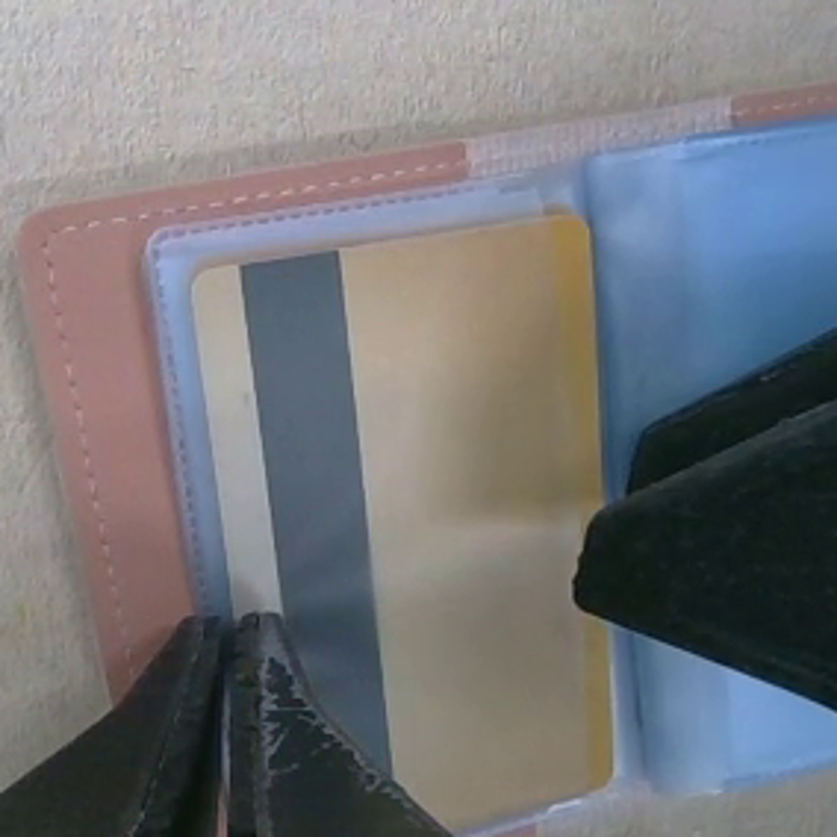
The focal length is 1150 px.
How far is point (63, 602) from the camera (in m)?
0.151
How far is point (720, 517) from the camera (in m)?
0.124
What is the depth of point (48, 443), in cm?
14.7
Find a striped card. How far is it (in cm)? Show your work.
Pixel: (405, 381)
Edges: (387, 241), (460, 826)
Span in the image = sqrt((460 - 387)^2 + (826 - 241)^2) = 590 px
True span ≈ 8.5 cm
Depth = focal length * true span / span in the image = 1150 * 8.5 / 590 = 16.6 cm
